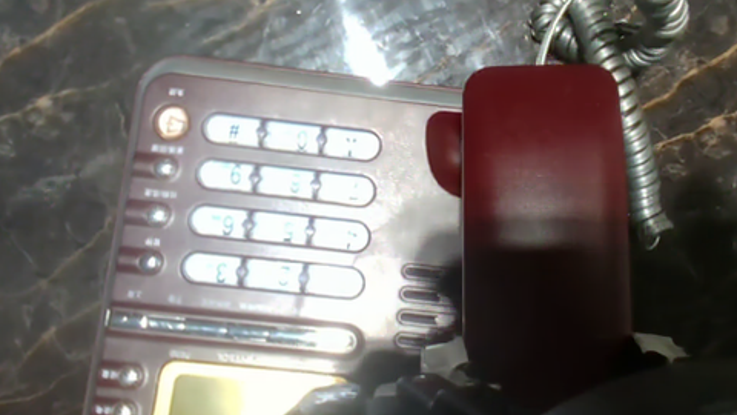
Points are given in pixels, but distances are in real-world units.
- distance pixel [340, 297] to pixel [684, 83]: 178 mm.
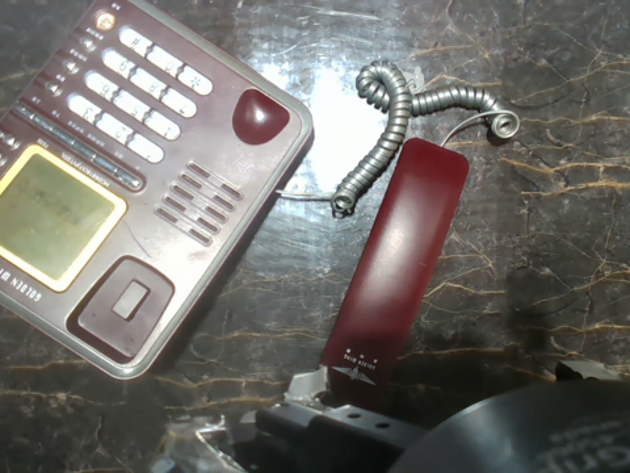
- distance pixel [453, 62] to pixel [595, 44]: 67 mm.
